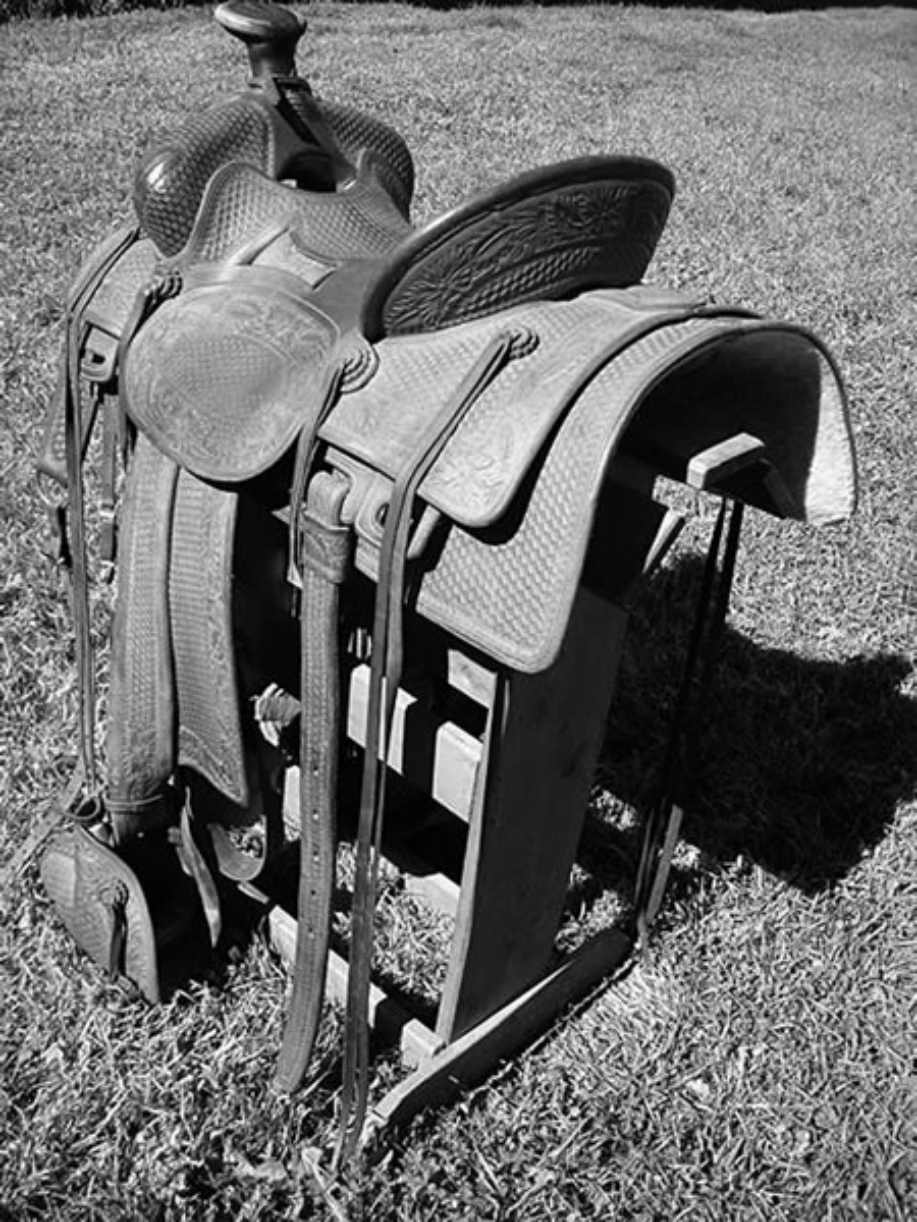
What's the distance from my viewpoint to the wooden slat at [530, 815]? (in meters) Leave out the unit.
1.87
